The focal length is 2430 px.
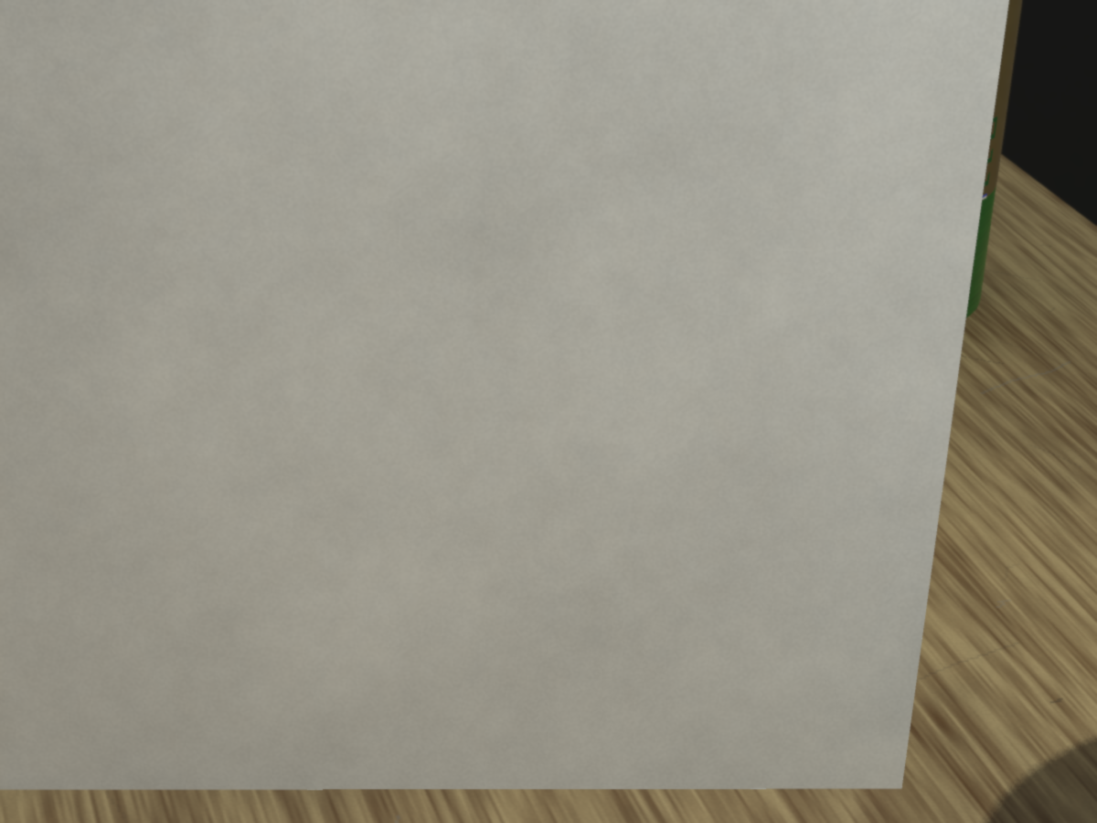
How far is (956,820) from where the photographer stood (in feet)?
1.720

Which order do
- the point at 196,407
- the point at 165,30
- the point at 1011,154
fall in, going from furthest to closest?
the point at 1011,154 > the point at 196,407 > the point at 165,30

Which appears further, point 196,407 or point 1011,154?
point 1011,154

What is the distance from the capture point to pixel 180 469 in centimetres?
48.7

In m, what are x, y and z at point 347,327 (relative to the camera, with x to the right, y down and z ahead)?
(-0.039, -0.016, 0.475)

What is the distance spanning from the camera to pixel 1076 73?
7.210ft

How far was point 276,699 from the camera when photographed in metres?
0.512

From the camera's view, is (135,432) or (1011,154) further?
(1011,154)

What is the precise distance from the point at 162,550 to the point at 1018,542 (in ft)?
0.810

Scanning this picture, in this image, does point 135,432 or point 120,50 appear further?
point 135,432

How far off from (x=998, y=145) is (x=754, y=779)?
286 millimetres

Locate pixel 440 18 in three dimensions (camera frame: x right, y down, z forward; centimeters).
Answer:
(-2.0, -7.3, 44.8)

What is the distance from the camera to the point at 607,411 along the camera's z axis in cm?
48.7

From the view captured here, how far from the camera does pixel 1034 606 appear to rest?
0.607m

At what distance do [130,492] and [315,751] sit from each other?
2.87 inches

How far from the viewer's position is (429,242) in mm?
468

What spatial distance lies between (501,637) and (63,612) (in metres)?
0.091

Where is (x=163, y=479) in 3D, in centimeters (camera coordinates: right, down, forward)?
(-7.7, 1.4, 48.7)

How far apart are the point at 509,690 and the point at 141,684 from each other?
0.077 metres

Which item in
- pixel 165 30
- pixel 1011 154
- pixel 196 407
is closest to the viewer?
pixel 165 30

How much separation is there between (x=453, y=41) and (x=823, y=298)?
0.090 metres

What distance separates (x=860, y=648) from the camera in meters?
0.517

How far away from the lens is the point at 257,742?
0.517 meters
